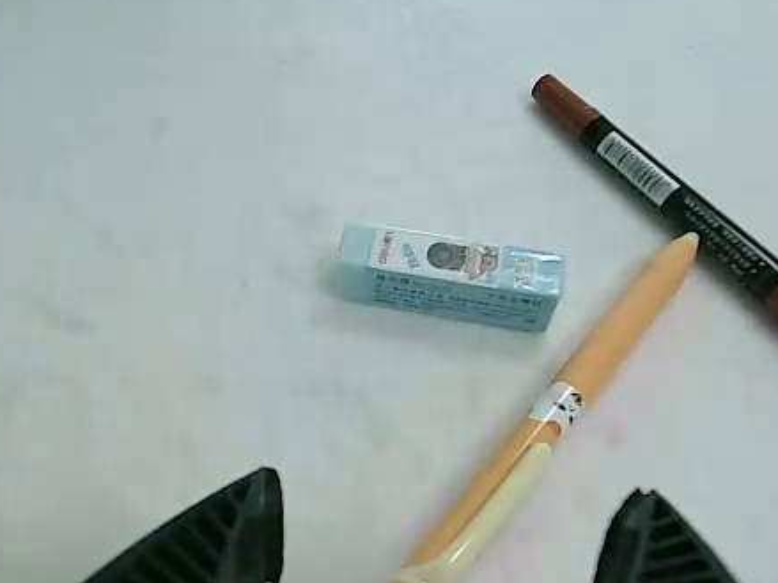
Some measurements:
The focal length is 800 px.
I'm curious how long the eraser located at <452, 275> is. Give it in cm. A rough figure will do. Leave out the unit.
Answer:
5
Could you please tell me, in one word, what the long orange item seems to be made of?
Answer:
Plastic
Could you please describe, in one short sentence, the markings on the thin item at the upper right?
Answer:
It has a white barcode label and small, pale lettering on its black section.
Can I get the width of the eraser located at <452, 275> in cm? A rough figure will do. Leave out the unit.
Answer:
2
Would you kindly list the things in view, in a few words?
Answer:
Blue eraser, orange pen, black-and-brown pen-like item, gripper tips
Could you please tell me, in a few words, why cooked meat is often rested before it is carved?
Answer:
To help it keep its juices
